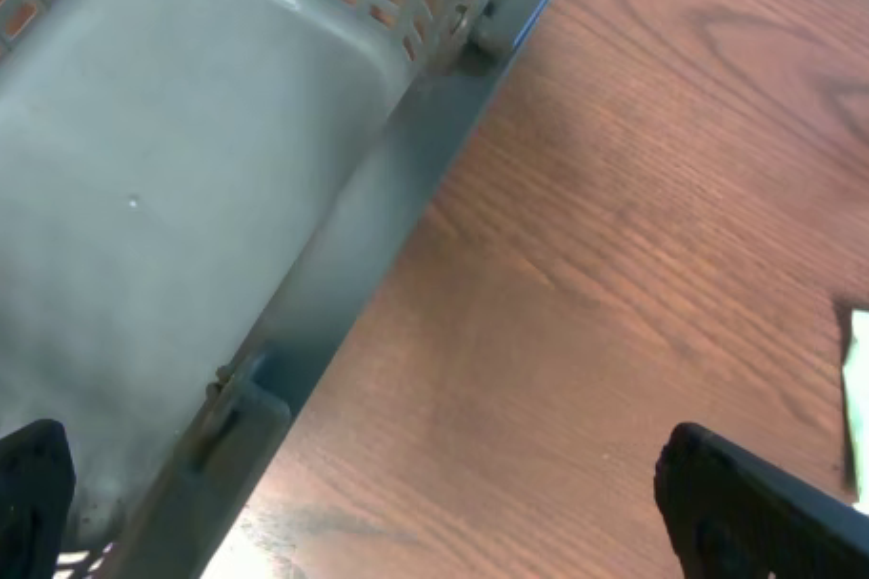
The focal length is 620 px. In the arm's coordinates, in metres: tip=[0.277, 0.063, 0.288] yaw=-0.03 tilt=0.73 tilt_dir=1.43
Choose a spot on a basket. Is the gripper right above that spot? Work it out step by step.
Basket: at (75, 244)
Going straight down, the gripper lands at: (307, 420)
Gap right in the picture ≈ -0.152 m
Gap up in the picture ≈ 0.105 m
Picture right, in the arm's axes = (cos(yaw), sin(yaw)) = (cos(-0.03), sin(-0.03)) = (1.000, -0.030)
Picture up, in the arm's axes = (-sin(yaw), cos(yaw)) = (0.030, 1.000)
Move = gap right × picture right + gap up × picture up = -0.152 × (1.000, -0.030) + 0.105 × (0.030, 1.000) = (-0.149, 0.110) m
Goal = tip + move = (0.277, 0.063) + (-0.149, 0.110) = (0.128, 0.173) m
Distance to move = √((-0.149)² + 0.110²) = 0.185 m
Lined up (within 0.02 m)? 0.185 ≥ 0.02, so no
